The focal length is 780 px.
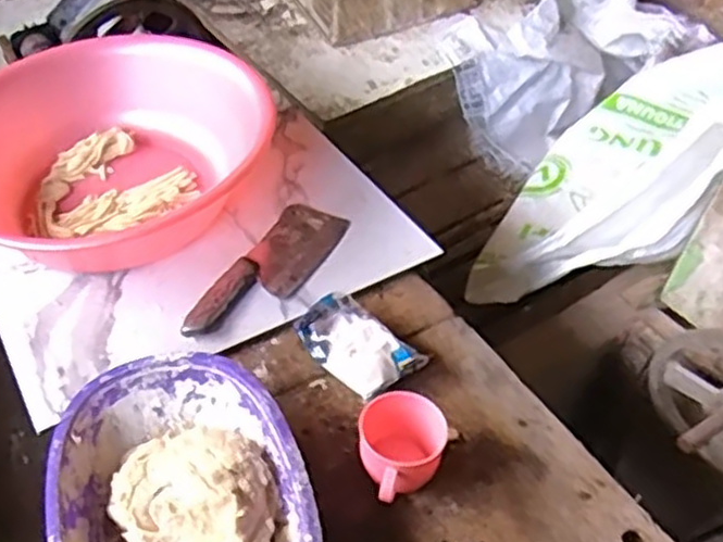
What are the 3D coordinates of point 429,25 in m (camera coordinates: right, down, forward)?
(0.129, -0.512, 1.702)

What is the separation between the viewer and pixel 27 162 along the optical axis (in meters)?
1.00

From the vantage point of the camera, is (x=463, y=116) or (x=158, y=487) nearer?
(x=158, y=487)

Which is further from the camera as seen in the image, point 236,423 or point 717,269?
point 717,269

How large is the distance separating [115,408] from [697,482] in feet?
2.75

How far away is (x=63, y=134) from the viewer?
102.1cm

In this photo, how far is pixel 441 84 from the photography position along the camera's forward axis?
1633mm

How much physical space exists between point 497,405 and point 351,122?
2.796 ft

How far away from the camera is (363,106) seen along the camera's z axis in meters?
1.53

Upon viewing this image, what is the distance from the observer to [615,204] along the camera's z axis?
3.913ft

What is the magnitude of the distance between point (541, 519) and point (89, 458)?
1.361ft

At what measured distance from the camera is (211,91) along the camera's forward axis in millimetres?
1047

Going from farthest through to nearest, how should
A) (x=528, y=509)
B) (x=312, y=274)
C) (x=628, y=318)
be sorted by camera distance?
(x=628, y=318) → (x=312, y=274) → (x=528, y=509)

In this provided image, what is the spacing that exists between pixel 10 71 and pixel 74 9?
1.098 ft

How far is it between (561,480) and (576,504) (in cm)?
2.5

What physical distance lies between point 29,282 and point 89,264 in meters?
0.08

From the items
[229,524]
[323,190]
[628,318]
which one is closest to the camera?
[229,524]

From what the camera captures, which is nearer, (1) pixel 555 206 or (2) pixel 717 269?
(2) pixel 717 269

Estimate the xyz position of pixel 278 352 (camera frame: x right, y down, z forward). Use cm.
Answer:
(-9.3, 8.8, 83.5)

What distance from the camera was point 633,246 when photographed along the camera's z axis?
118.8cm

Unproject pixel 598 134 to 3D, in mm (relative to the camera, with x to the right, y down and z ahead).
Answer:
(394, -235, 1459)

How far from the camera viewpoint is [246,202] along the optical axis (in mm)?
972

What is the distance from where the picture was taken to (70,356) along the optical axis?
2.623 ft
